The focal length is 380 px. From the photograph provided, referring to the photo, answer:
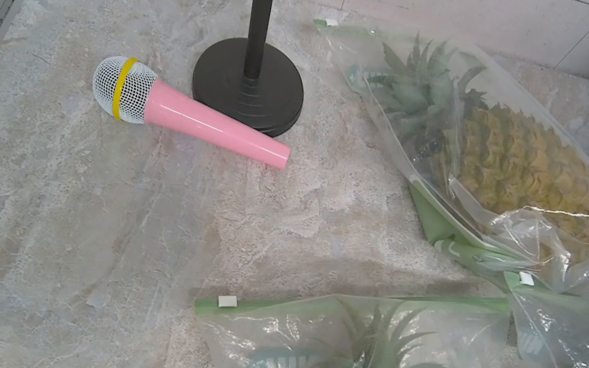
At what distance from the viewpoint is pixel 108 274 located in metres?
0.29

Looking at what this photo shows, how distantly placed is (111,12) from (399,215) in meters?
0.35

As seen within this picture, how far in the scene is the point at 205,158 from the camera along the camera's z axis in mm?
354

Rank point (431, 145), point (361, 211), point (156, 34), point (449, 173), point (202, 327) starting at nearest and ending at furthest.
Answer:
point (202, 327)
point (449, 173)
point (431, 145)
point (361, 211)
point (156, 34)

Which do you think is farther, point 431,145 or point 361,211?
point 361,211

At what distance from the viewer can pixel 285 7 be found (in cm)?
47.8

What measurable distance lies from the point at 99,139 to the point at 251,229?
151 millimetres

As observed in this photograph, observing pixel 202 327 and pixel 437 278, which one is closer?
pixel 202 327

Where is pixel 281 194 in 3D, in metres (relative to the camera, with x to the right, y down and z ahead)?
(-0.012, 0.011, 0.353)

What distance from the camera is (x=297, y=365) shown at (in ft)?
0.92

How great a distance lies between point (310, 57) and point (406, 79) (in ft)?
0.39

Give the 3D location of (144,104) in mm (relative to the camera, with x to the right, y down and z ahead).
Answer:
(-127, -61, 334)

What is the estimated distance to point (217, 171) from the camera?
1.146 feet

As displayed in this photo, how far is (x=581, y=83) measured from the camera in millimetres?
538

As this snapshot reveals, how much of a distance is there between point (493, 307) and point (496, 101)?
0.17 meters

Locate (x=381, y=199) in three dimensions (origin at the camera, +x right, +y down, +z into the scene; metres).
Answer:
(0.086, 0.017, 0.376)

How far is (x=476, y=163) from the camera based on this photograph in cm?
31.1

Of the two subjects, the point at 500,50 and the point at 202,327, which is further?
the point at 500,50

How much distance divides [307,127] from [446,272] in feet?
0.62

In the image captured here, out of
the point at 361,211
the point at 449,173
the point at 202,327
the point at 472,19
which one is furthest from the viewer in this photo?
the point at 472,19

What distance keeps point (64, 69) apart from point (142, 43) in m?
0.08

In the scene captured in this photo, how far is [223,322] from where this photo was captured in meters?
0.28

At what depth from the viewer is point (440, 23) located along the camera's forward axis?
1.747 feet
